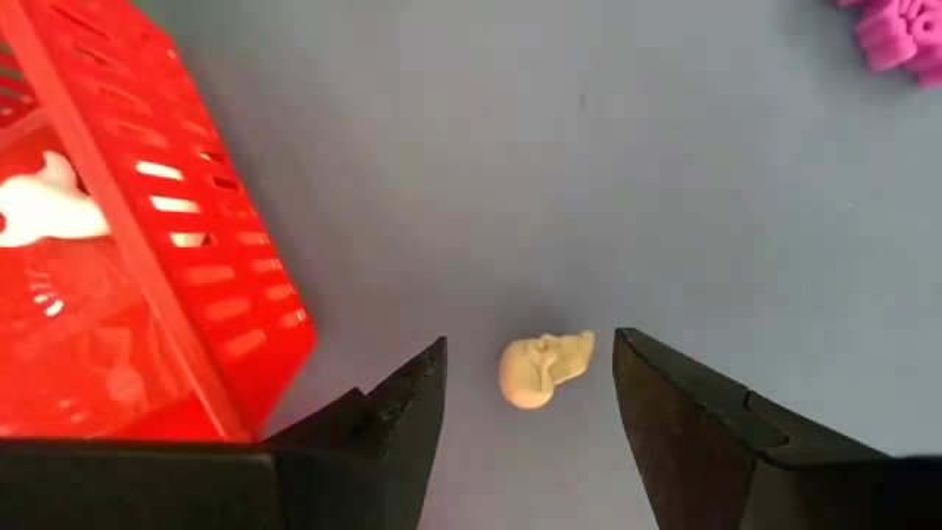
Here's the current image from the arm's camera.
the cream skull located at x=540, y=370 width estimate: 1.4 cm
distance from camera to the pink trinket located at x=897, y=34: 9.3 cm
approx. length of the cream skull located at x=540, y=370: 2.2 cm
